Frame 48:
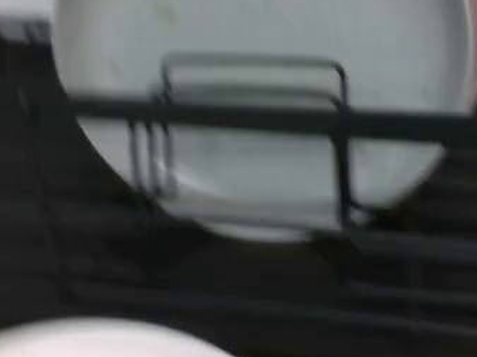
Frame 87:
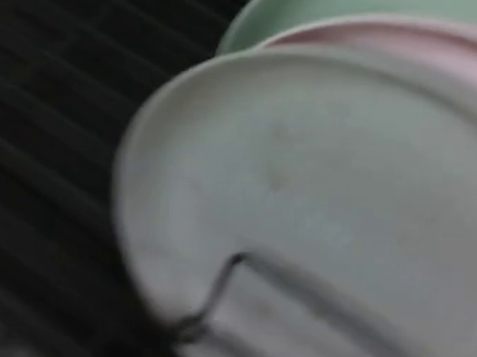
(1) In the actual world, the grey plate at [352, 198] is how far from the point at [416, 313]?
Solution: Approximately 0.046 m.
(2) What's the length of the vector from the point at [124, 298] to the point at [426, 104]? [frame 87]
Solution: Approximately 0.165 m.
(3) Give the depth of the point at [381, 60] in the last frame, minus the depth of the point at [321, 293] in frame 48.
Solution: -0.093 m.
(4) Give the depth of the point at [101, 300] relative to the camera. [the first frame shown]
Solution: Approximately 0.351 m.
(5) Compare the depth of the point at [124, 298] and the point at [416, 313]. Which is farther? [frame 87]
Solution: The point at [124, 298].
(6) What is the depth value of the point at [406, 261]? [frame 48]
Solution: Approximately 0.365 m.
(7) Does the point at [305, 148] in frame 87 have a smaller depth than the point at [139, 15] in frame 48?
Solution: Yes.
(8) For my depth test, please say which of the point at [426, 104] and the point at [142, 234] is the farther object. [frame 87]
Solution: The point at [142, 234].
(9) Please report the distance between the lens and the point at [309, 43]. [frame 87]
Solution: Approximately 0.281 m.
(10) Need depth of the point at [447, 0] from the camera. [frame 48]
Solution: Approximately 0.355 m.
